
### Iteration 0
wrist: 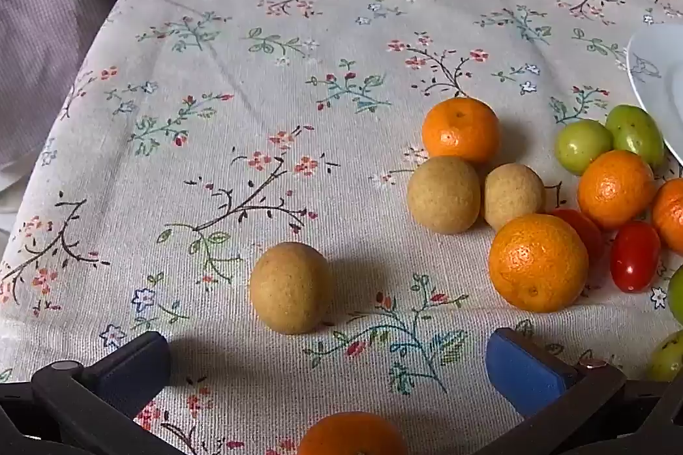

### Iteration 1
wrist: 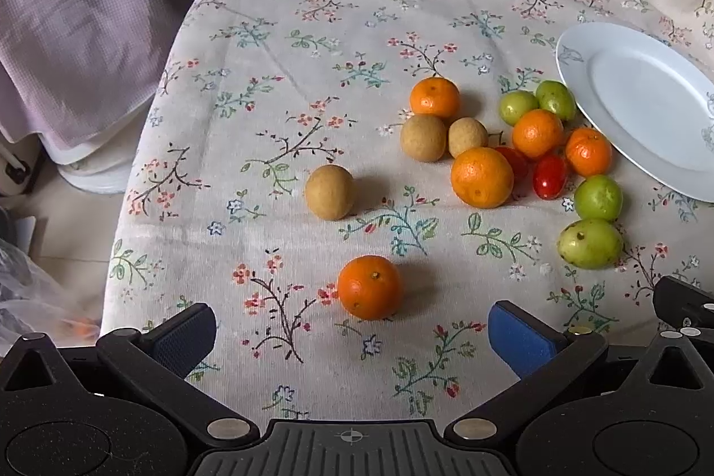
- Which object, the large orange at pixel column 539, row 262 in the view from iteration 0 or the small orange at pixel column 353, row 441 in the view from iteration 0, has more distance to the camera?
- the large orange
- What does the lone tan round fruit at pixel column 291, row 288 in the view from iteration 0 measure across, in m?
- approx. 0.025 m

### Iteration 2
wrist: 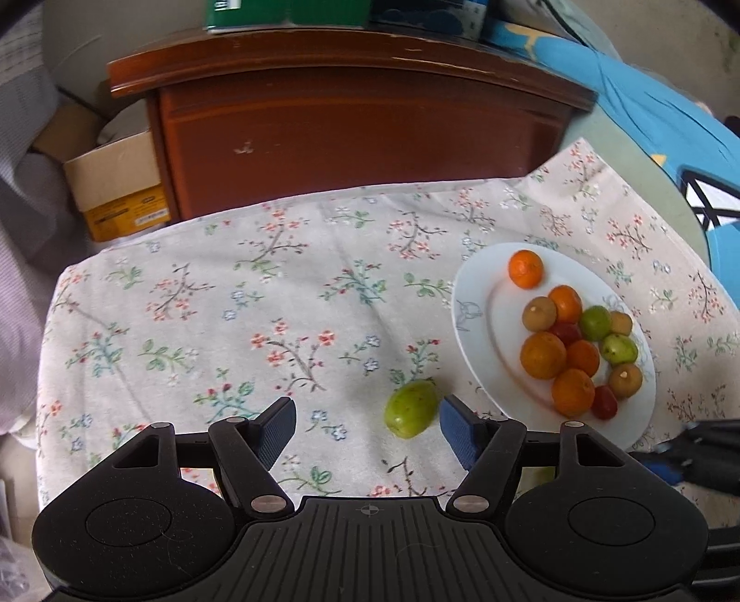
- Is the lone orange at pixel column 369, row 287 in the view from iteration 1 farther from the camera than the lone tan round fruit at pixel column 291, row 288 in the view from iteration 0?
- yes
